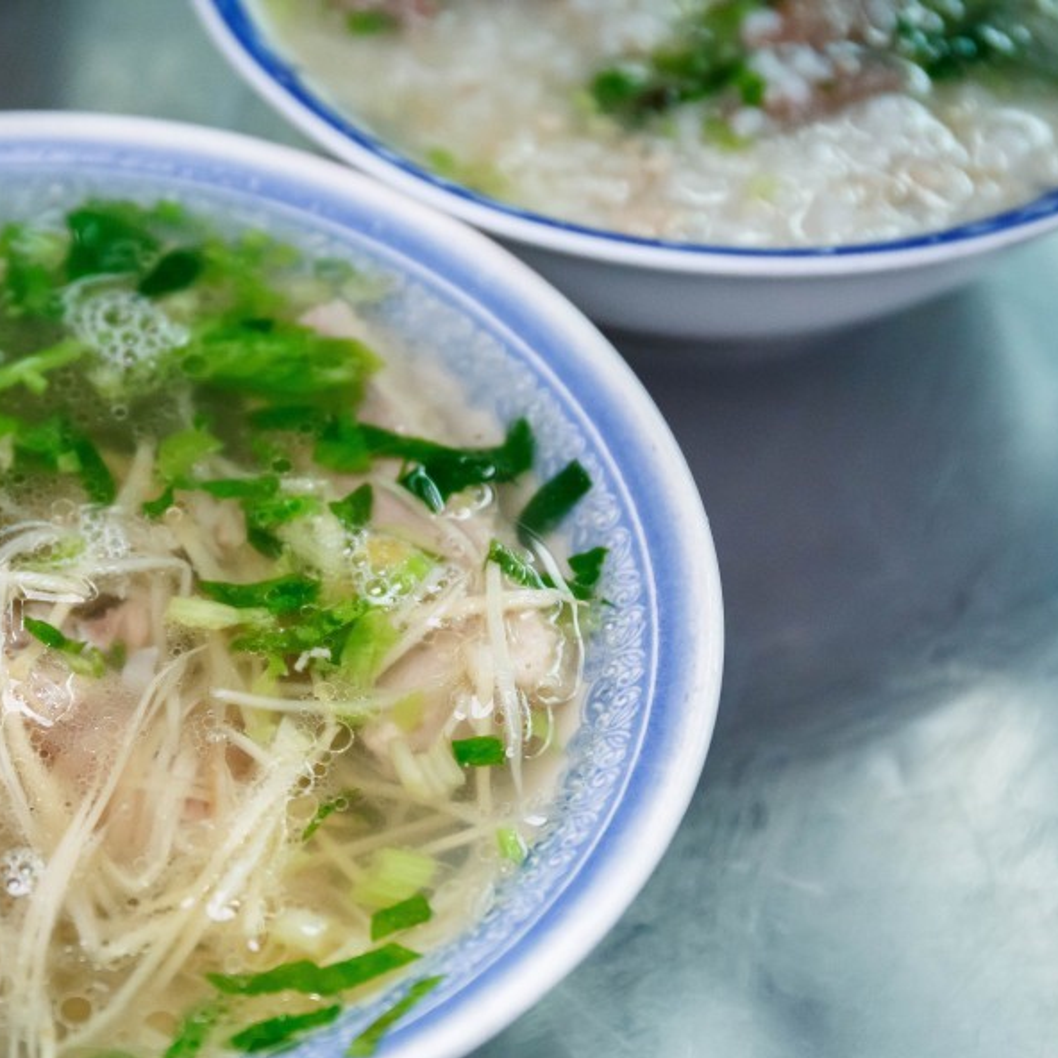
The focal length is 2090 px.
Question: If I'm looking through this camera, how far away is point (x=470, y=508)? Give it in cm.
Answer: 27.1 centimeters

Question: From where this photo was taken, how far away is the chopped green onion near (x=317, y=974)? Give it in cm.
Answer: 23.1 centimeters

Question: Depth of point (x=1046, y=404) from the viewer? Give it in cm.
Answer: 33.4 centimeters

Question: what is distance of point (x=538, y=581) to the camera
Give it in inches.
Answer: 10.3 inches

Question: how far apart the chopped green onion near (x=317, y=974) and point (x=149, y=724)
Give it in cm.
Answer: 3.9 centimeters

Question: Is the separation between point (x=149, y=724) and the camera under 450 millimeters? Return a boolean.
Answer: true

